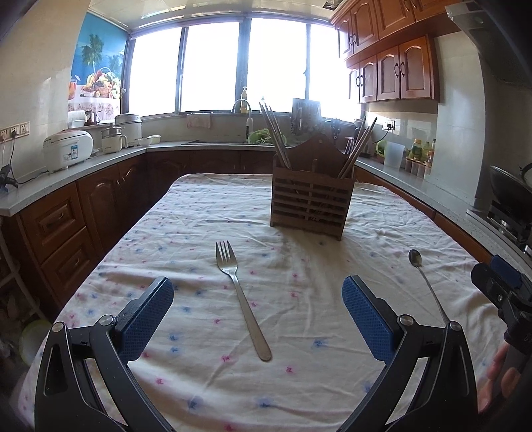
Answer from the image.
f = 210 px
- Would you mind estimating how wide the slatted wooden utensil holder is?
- 146 mm
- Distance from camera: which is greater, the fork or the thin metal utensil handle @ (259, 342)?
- The fork
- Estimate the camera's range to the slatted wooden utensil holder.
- 366 mm
